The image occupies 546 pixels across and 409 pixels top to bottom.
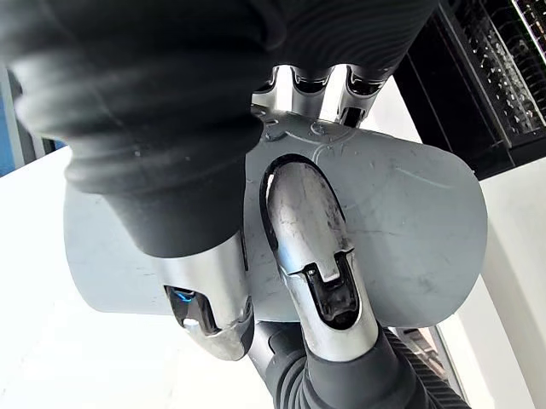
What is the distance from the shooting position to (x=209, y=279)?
0.211 feet

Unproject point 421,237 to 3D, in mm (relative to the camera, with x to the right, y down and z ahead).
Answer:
(54, 8, 90)

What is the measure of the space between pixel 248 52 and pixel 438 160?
83 mm

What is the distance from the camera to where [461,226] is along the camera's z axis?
94 millimetres

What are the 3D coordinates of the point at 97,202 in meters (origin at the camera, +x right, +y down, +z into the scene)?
(-0.053, -0.004, 0.081)

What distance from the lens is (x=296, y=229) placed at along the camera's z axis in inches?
2.56

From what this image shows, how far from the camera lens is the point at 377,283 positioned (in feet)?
0.288

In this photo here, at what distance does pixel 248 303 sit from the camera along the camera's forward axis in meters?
0.070

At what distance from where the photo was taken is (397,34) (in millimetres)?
70

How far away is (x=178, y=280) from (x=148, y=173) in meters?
0.028

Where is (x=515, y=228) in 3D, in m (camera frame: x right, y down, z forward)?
(0.311, 0.019, 0.321)

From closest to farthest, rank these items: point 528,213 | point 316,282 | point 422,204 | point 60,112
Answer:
point 60,112 < point 316,282 < point 422,204 < point 528,213

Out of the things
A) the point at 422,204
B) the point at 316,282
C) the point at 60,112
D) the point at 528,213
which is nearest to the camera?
the point at 60,112

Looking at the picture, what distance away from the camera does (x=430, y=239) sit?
91 mm

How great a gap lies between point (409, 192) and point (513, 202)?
351mm

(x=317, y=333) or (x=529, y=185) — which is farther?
(x=529, y=185)

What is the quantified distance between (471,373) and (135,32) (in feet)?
1.394

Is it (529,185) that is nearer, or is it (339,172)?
(339,172)

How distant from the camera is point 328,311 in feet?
0.236

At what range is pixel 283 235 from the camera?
6.6 centimetres

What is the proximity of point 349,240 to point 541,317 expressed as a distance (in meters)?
0.393

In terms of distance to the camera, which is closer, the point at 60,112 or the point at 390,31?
the point at 60,112

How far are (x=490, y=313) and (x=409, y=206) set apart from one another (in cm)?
28.7
